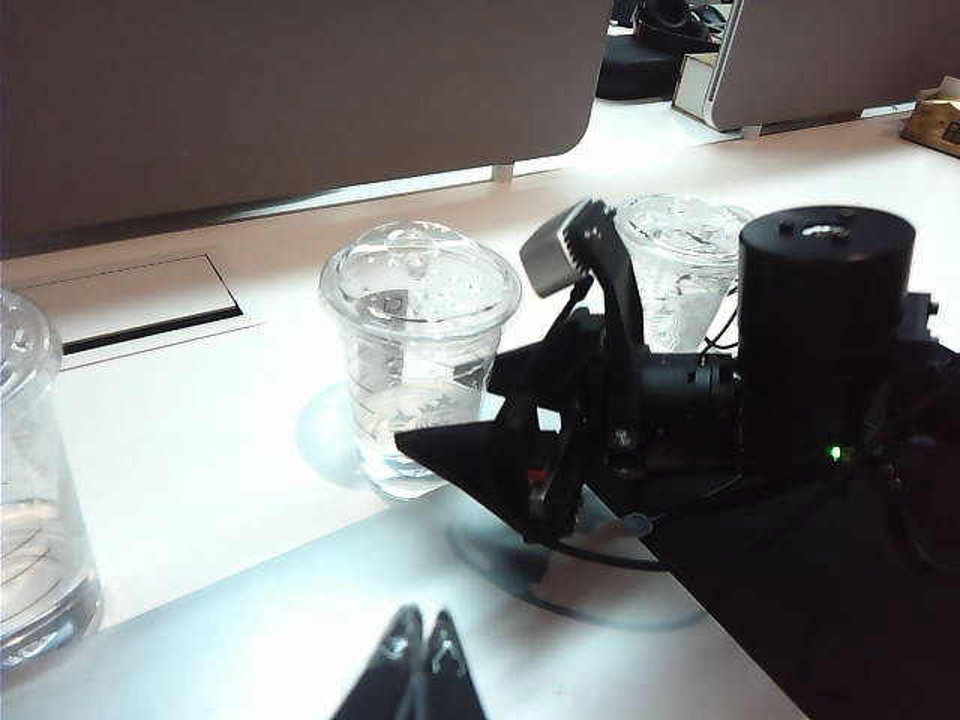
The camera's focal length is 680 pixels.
Query: How far must you still advance to be level with the cup near x=51, y=588? A rough figure will do.
Result: 119mm
Query: teleop check: sideways distance from claw to the cup near x=51, y=588? A rough figure will do.
Result: left by 159mm
